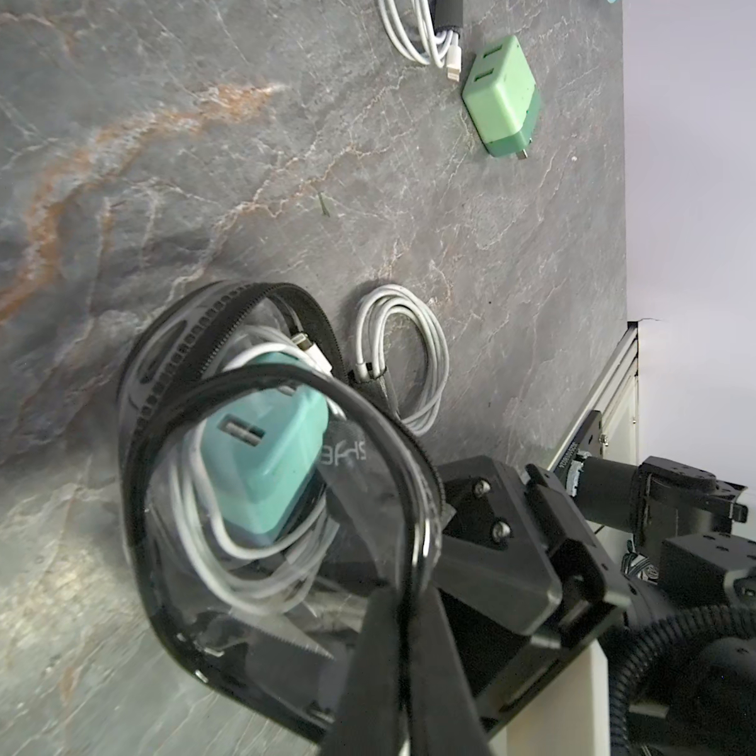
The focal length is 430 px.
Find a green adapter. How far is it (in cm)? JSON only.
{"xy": [503, 101], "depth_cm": 24.2}
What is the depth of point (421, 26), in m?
0.197
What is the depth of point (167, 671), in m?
0.148
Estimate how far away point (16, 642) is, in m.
0.116
